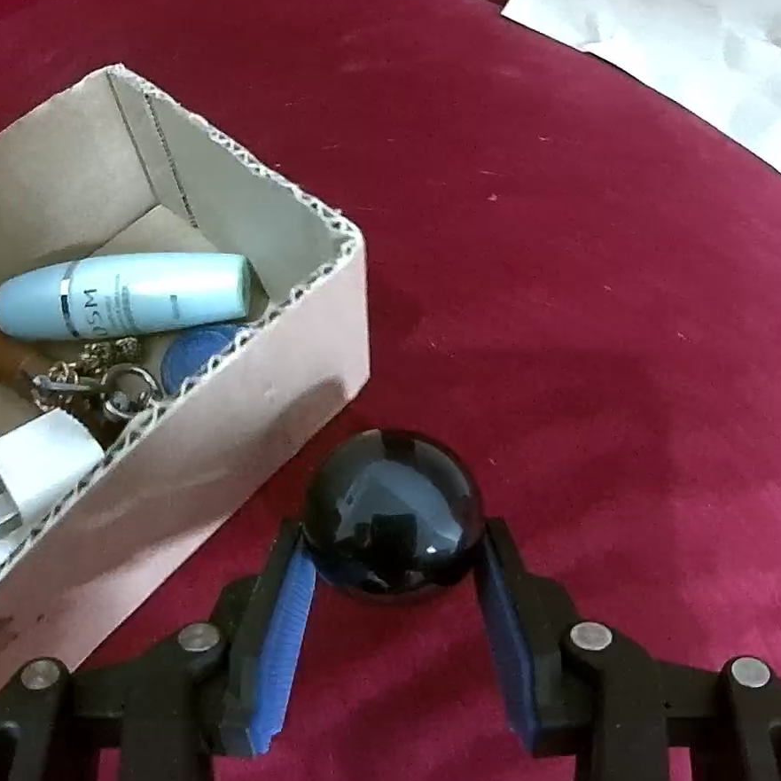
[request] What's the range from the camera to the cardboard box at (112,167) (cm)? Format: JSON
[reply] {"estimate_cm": 16.0}
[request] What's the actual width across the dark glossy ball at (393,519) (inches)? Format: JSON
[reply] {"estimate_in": 1.4}
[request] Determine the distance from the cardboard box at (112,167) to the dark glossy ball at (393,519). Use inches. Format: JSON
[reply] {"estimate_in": 6.1}
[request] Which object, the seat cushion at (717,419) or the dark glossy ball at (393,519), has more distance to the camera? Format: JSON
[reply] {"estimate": "seat cushion"}
